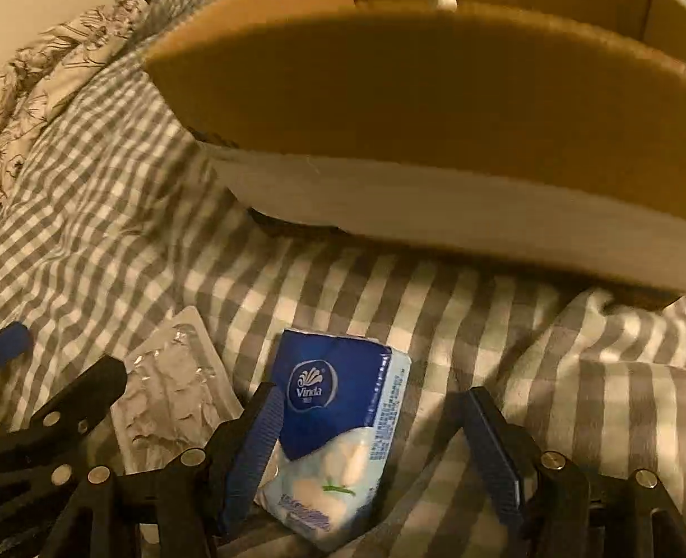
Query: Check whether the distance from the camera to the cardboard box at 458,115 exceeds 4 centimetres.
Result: Yes
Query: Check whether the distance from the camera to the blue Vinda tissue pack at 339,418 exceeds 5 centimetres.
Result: Yes
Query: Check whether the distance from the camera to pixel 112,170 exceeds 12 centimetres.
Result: Yes
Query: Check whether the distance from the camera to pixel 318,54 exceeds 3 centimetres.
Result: Yes
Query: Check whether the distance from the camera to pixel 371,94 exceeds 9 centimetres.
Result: No
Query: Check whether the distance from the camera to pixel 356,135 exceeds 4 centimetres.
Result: Yes
